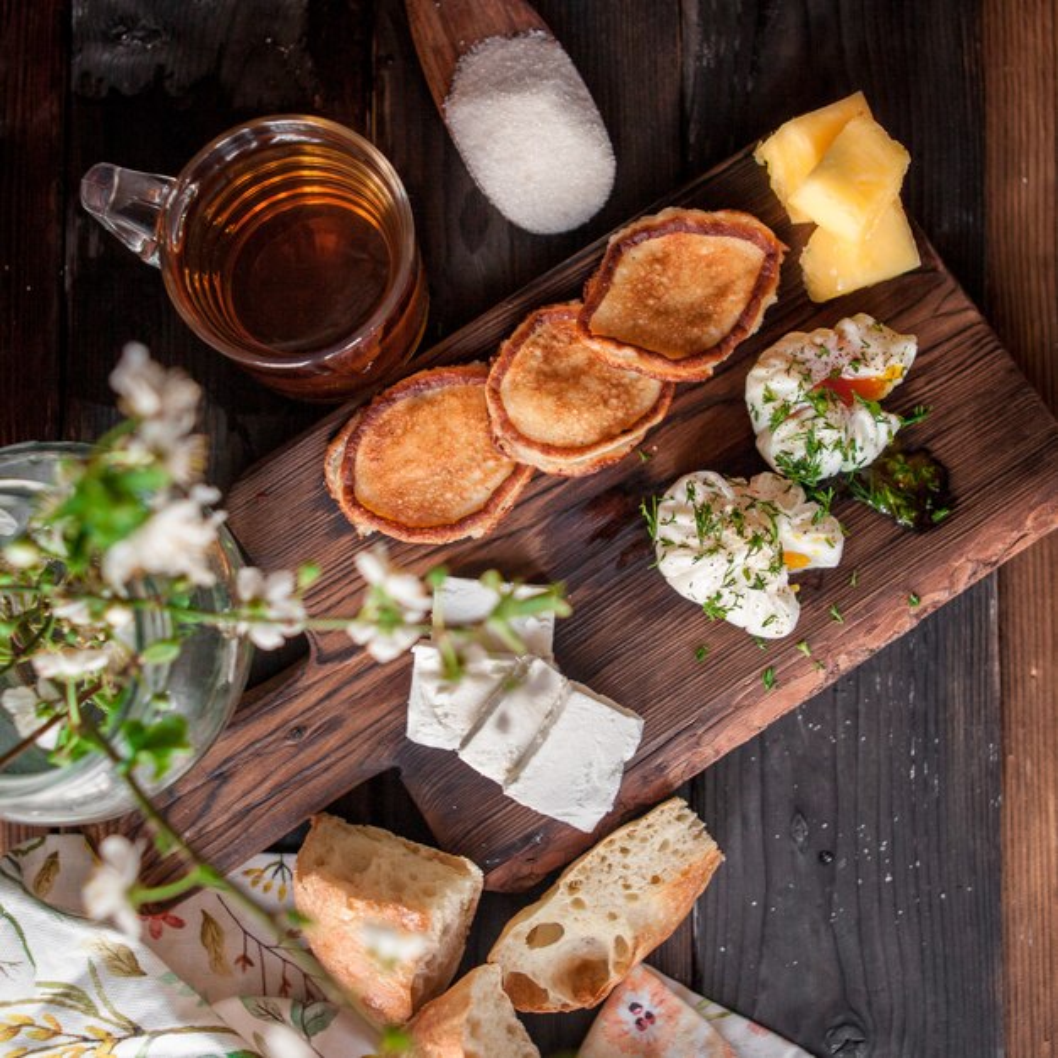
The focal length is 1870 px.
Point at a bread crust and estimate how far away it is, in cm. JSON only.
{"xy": [632, 948], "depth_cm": 65.7}
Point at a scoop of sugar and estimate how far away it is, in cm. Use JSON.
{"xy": [531, 132], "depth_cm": 65.7}
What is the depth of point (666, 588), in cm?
65.8
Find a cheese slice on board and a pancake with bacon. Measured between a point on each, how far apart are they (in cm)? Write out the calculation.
Cheese slice on board: pixel (578, 761), depth ≈ 64.1 cm
Pancake with bacon: pixel (681, 291), depth ≈ 64.2 cm
Gap across the image ≈ 16.5 cm
Depth gap = 64.2 − 64.1 = 0.1 cm
Straight-line distance = √(gap across the image² + depth gap²) = √(16.5² + 0.1²) = 16.5 cm
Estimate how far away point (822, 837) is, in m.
0.687
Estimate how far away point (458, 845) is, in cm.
66.1
